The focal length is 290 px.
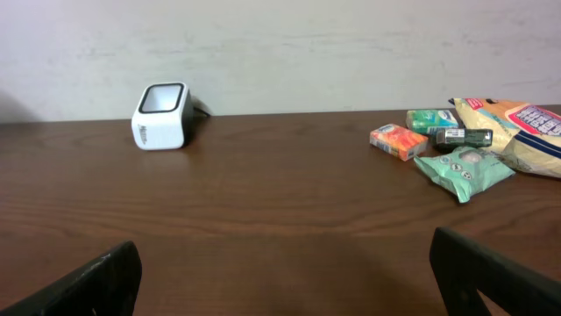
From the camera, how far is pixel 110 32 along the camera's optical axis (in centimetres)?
54.9

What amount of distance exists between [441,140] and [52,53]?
29.48 inches

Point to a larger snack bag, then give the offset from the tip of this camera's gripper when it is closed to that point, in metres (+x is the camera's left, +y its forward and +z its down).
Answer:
[519,121], offset (-0.356, 0.321, -0.087)

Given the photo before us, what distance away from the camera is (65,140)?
0.567 meters

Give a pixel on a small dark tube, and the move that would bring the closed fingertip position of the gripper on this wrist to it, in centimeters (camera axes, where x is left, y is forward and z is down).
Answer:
(461, 136), offset (-26.7, 31.6, -6.4)

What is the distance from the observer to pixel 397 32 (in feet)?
1.694

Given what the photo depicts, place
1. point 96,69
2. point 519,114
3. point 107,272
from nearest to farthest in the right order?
1. point 107,272
2. point 519,114
3. point 96,69

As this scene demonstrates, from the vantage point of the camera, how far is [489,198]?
0.357 m

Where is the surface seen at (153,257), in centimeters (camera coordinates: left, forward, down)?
(13.4, 30.6, 10.9)

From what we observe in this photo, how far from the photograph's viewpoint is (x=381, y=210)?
0.349 meters

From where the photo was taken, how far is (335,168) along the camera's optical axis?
42.8 centimetres

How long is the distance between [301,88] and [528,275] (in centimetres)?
54.6

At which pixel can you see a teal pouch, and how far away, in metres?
(464,168), 0.354 metres

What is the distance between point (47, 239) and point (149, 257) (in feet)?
0.462

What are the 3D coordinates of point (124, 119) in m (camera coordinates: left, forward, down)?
(0.346, 0.640, -0.083)

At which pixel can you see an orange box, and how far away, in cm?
(398, 140), 43.0 cm

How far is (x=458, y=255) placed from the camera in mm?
78

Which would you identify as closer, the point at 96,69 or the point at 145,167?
the point at 145,167

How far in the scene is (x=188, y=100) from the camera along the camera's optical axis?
54.1 centimetres

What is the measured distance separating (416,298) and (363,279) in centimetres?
4.7

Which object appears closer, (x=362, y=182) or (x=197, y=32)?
(x=362, y=182)
